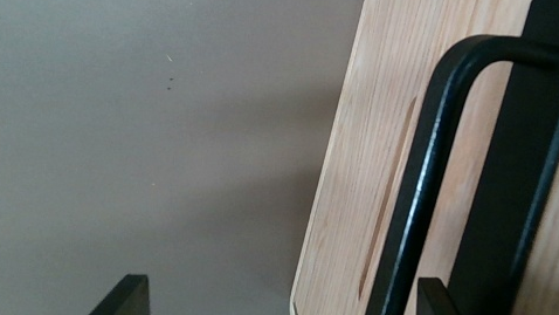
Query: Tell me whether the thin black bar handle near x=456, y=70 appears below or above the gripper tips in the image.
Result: above
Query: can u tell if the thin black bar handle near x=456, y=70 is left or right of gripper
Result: right
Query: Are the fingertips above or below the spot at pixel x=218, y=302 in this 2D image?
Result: above
